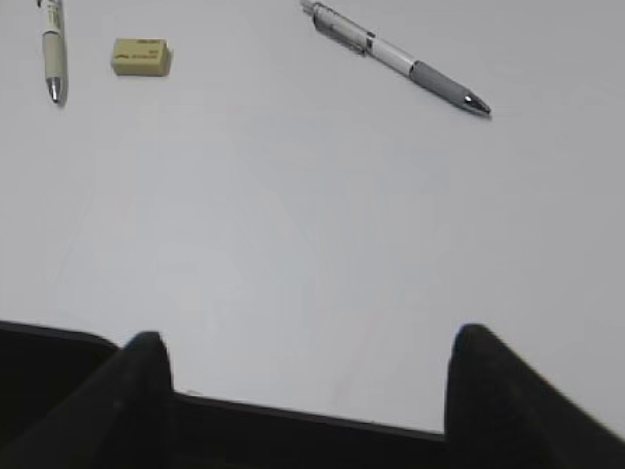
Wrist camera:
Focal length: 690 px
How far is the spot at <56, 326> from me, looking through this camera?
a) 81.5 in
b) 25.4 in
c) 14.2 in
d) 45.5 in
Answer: c) 14.2 in
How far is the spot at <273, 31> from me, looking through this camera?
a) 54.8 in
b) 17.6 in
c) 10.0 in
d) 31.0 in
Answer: b) 17.6 in
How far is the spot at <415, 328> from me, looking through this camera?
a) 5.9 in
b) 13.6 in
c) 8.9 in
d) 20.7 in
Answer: b) 13.6 in
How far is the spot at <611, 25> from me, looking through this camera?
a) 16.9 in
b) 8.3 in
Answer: a) 16.9 in
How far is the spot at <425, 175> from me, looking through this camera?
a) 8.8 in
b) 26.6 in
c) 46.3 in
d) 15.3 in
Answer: d) 15.3 in
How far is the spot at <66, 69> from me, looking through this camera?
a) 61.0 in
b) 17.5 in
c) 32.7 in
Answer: b) 17.5 in
